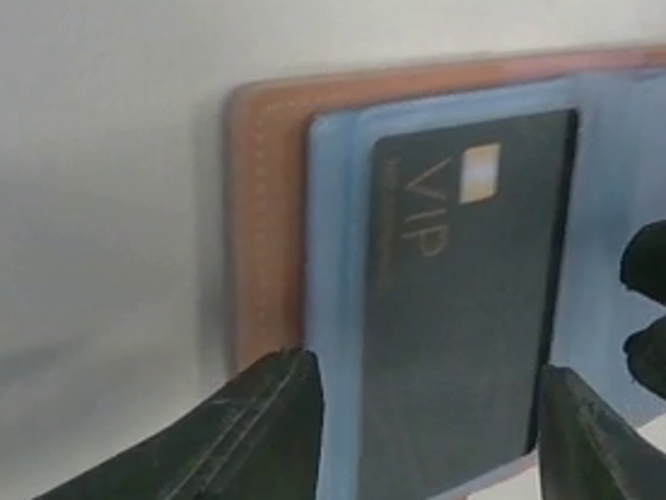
Q: Estimate the distance from the camera to point (638, 242). Round it.
A: The depth is 8 inches.
Q: I want to know how far point (582, 276) is from the camera. Round it.
A: Roughly 8 inches.
Q: What's the distance to point (196, 315) from the camera position? Round it.
A: Maybe 7 inches.
Q: distance from point (237, 312) to the dark grey credit card @ (469, 300)? Round it.
A: Somewhere around 2 inches.
Q: Order the dark grey credit card @ (469, 300) and point (182, 278) by distance to the camera: which is closest?
A: Point (182, 278), it seems.
